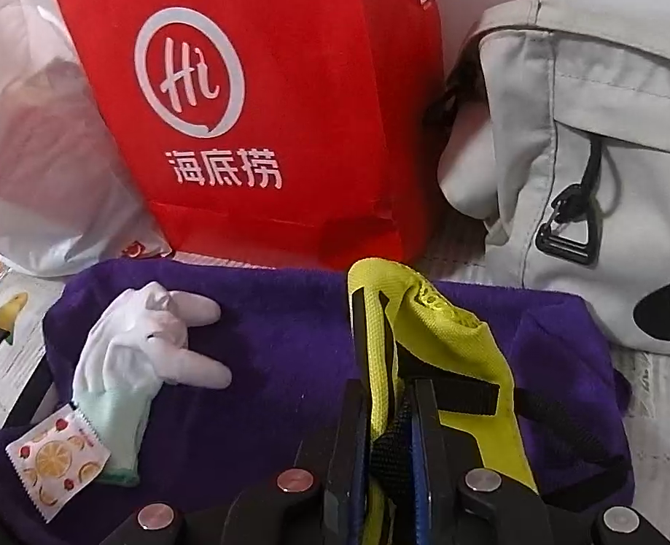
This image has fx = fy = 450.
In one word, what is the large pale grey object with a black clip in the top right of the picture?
Backpack
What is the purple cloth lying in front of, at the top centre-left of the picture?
The purple cloth is in front of a red bag with a white "Hi" logo.
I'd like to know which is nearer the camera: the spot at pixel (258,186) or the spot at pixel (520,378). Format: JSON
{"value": "spot at pixel (520,378)"}
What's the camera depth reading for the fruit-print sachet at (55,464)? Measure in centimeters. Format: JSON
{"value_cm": 21.5}
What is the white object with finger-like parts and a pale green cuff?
A glove
